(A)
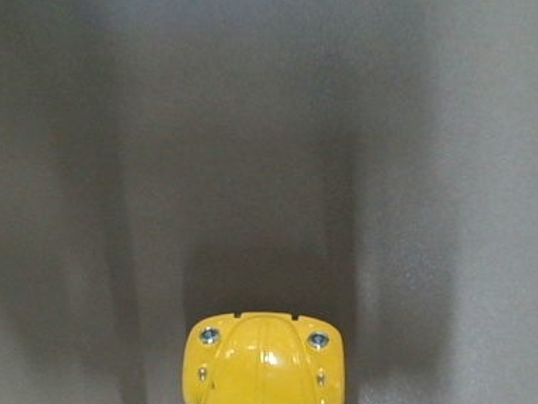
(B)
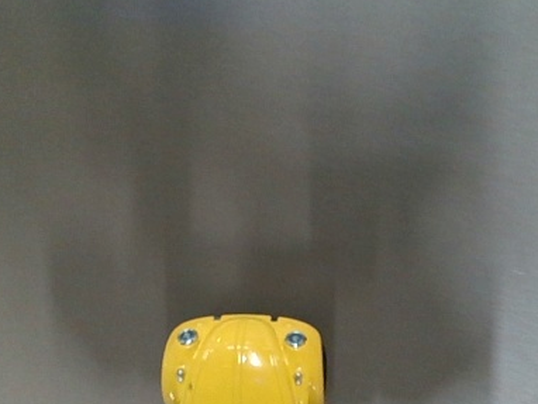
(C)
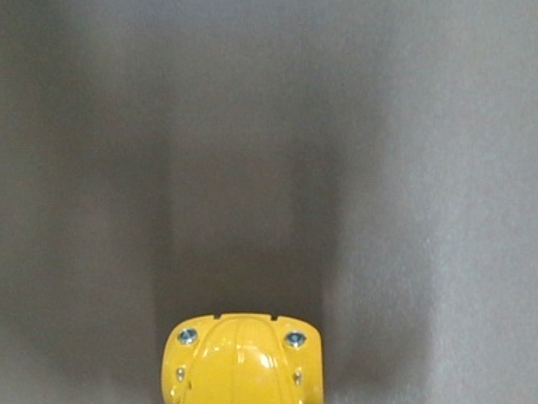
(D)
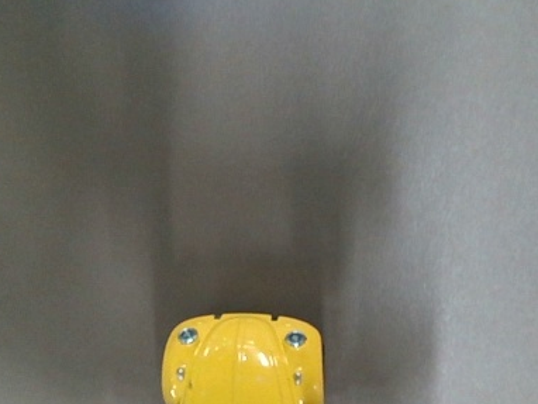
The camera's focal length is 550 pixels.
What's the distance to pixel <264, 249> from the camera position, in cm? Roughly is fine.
17

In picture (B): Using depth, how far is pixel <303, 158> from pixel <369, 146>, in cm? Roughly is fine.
2

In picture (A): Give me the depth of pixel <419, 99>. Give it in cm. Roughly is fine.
16

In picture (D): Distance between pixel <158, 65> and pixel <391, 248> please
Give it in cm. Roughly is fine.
9

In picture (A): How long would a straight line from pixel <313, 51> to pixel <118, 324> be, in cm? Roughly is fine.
10

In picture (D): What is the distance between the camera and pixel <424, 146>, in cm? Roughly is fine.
16

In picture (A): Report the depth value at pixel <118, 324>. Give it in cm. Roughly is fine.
17

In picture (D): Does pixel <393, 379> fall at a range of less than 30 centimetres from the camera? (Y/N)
Y

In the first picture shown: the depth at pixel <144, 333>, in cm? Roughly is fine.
17

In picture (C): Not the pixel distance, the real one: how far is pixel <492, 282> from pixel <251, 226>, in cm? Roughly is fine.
7

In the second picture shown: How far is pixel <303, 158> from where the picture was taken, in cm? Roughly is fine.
16

